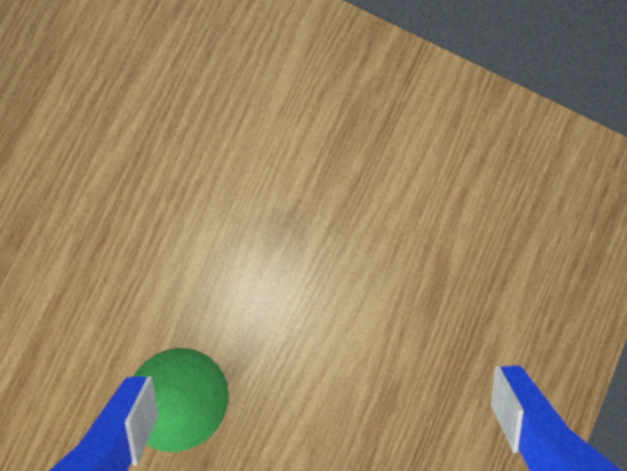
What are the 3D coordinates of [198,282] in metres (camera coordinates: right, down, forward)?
(-0.055, 0.023, 0.254)

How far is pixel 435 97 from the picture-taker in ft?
0.879

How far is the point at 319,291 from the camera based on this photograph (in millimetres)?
257

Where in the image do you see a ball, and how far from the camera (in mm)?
(185, 398), 210 mm

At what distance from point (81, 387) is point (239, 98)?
155mm

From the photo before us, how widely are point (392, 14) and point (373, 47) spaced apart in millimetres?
21

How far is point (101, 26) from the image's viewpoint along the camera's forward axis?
0.261 metres

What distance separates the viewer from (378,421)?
0.833 feet

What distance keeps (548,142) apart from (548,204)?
0.106 ft

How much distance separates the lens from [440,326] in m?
0.259

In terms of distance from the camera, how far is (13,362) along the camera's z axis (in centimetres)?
24.7

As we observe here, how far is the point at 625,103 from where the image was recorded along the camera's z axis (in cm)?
27.4

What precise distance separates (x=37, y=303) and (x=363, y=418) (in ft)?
0.532

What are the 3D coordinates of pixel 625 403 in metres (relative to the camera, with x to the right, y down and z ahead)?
(0.159, 0.085, 0.262)

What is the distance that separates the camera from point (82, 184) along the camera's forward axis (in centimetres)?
25.5
